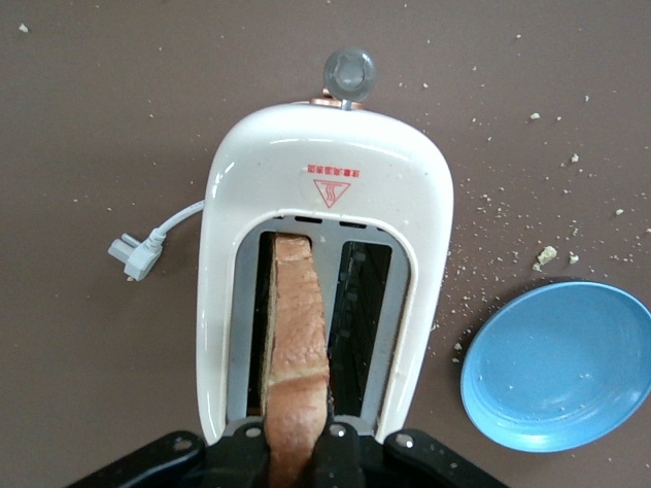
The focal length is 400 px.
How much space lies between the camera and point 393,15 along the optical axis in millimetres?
308

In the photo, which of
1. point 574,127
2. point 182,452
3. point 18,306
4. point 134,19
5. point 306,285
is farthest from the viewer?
point 18,306

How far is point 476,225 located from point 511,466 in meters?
0.300

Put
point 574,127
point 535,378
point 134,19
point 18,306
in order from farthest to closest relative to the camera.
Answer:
point 535,378 > point 18,306 > point 574,127 > point 134,19

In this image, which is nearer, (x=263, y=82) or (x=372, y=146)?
(x=372, y=146)

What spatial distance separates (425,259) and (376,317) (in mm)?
42

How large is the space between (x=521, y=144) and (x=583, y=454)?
0.369 meters

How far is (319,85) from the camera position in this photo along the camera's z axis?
32.2 centimetres

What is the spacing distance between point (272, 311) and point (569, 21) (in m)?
0.327

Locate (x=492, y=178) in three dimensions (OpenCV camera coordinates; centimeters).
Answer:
(14.7, -5.7, 34.9)

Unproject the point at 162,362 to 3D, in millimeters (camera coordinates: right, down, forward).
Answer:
(-164, 119, 397)

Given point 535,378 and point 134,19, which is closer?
point 134,19

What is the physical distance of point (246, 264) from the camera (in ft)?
0.656

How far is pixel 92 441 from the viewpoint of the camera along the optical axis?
425 mm

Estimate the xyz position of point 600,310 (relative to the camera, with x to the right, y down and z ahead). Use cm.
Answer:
(26.3, 6.4, 37.7)

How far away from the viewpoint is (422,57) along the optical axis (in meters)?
0.318

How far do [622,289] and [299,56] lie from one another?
0.374 meters

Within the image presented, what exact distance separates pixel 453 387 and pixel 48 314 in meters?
0.409

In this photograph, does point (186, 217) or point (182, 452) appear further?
point (186, 217)

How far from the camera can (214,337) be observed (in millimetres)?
211

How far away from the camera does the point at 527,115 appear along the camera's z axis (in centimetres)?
33.3

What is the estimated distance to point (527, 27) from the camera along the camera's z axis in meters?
0.313

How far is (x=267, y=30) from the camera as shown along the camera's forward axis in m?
0.309
